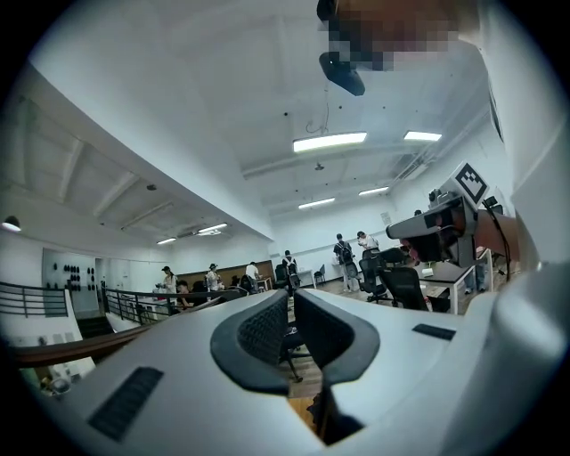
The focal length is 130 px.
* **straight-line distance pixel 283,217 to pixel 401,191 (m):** 5.4
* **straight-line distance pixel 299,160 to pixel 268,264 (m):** 4.2
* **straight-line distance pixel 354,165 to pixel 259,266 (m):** 5.1
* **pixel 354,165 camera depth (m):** 3.6
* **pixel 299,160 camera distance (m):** 3.0
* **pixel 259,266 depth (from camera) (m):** 5.5
